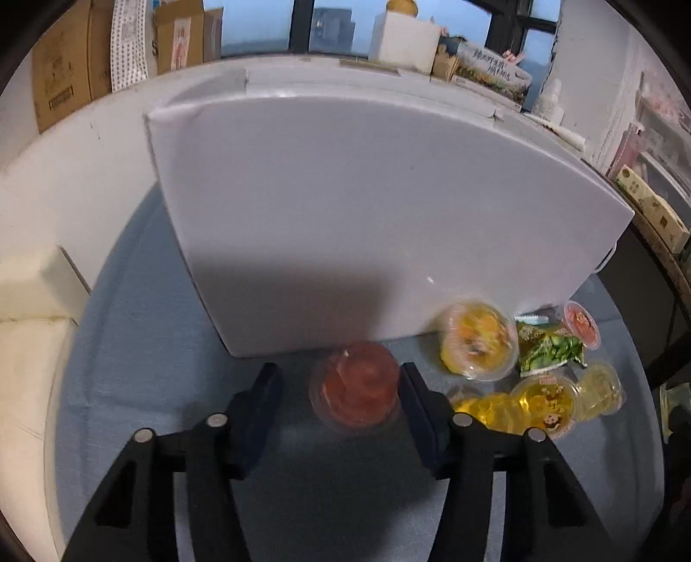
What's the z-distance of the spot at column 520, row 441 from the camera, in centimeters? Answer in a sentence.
In camera coordinates, the spot at column 520, row 441 has a depth of 6.5 centimeters.

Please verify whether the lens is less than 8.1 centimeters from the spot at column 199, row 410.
No

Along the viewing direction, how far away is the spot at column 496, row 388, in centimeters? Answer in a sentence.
In camera coordinates, the spot at column 496, row 388 has a depth of 13.4 centimeters.

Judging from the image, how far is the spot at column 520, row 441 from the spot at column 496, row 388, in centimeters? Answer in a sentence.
Measured in 3D, the distance from the spot at column 520, row 441 to the spot at column 496, row 388 is 7.7 centimeters.

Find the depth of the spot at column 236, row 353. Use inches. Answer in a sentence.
From where the picture was taken, the spot at column 236, row 353 is about 5.0 inches away.

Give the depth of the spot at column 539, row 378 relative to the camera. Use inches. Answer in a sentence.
Looking through the camera, the spot at column 539, row 378 is about 4.3 inches away.

